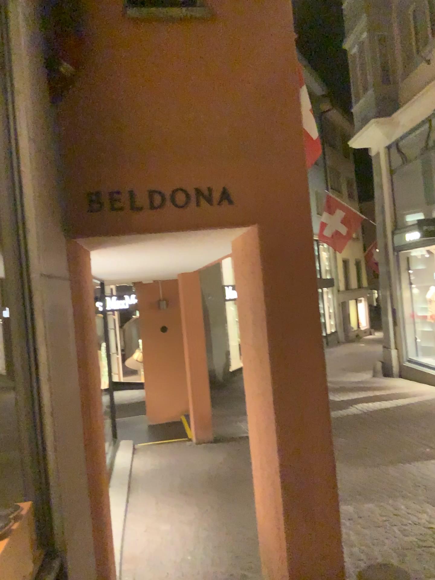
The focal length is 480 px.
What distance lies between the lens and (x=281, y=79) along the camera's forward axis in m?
2.46

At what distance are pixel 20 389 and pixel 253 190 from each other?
141cm

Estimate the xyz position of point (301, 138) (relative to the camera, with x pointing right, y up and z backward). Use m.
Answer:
(0.43, 0.74, -2.47)

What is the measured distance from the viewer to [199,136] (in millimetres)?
2387

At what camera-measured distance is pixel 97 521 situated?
93.0 inches

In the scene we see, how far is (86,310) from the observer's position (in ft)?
8.34

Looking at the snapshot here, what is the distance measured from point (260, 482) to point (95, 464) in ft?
3.61

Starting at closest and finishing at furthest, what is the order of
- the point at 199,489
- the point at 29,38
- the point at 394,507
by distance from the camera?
the point at 29,38, the point at 394,507, the point at 199,489

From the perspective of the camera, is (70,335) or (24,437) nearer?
(24,437)

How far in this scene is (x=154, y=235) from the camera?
2.44 metres

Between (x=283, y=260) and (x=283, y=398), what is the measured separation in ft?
2.27

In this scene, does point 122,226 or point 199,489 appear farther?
point 199,489

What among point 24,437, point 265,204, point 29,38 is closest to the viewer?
point 24,437

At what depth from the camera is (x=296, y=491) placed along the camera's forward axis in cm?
240

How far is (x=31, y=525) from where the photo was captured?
166 cm

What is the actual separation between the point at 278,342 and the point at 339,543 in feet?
3.66

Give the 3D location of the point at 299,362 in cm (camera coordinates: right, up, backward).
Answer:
(41, -40, -242)

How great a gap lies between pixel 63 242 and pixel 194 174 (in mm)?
714

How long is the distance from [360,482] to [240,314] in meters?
2.95

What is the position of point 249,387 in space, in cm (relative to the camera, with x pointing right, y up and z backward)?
(20, -63, -293)

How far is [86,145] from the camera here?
2295mm

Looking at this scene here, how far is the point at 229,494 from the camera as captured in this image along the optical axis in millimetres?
4715

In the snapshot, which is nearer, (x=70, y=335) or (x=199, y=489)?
(x=70, y=335)
